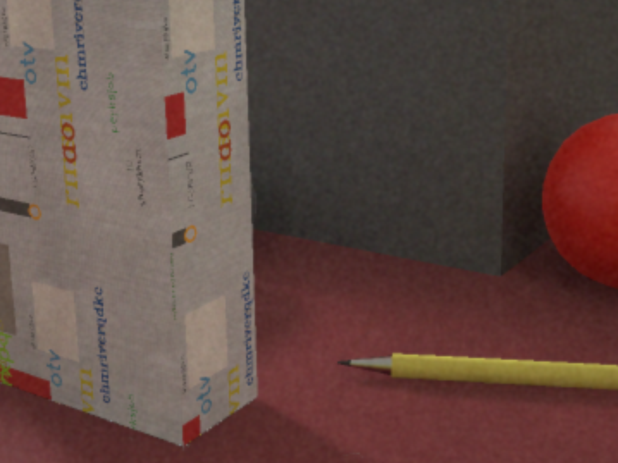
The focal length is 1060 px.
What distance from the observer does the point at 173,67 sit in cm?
29.3

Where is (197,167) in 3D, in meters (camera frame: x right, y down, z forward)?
(-0.033, -0.019, 0.310)

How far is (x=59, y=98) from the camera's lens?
1.038ft

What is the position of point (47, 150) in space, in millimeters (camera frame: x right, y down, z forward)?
(-81, -25, 326)

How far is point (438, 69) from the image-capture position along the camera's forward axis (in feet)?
1.472

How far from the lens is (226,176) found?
32.2 centimetres

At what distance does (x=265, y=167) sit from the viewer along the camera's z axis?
0.514 metres

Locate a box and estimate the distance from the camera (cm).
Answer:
(102, 112), 30.8 cm

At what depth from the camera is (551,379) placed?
14.05 inches

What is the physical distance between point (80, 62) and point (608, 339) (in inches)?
8.59

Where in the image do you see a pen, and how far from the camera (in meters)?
(544, 374), 0.357 meters

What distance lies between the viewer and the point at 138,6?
28.9 cm

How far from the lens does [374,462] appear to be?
31.7 cm

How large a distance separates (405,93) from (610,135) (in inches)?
3.60
